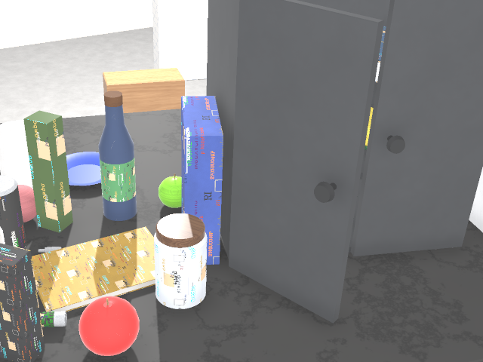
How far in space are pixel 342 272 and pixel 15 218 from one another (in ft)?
1.701

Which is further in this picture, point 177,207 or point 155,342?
point 177,207

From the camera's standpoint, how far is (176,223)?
0.910 metres

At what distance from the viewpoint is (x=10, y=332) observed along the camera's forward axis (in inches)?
31.91

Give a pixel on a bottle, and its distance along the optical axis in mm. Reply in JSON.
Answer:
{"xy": [117, 162], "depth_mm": 1080}

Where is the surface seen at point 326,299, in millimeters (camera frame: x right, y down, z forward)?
(122, 171, 916)

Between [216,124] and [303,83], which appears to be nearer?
[303,83]

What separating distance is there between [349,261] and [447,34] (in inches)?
15.57

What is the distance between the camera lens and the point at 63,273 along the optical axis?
3.230 ft

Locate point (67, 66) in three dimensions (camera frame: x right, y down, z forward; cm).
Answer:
(-104.4, -68.6, 381.1)

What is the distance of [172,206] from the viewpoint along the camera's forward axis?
3.822 ft

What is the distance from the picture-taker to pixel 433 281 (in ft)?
3.362

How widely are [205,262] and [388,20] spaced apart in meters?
0.430

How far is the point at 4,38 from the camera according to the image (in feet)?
13.215

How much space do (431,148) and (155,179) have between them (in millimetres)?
549

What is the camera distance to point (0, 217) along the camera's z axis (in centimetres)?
98.8

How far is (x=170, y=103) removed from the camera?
241.5cm

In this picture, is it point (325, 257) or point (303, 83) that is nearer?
point (303, 83)

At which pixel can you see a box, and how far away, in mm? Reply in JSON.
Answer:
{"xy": [202, 167], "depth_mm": 946}
